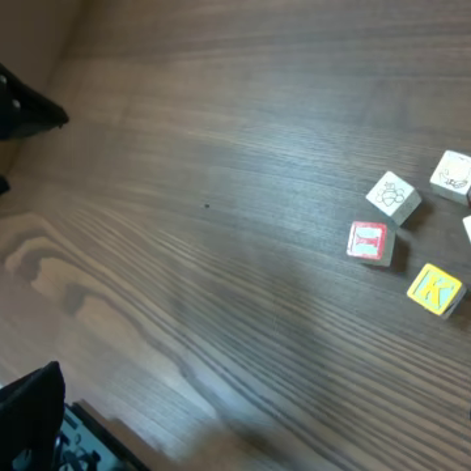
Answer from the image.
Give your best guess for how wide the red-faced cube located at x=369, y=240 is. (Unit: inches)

1.4

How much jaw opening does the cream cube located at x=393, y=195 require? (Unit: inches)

1.4

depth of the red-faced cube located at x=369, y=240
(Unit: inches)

13.7

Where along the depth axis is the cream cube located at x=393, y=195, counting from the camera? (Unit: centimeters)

34.7

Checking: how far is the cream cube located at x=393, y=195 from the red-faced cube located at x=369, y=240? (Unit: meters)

0.041

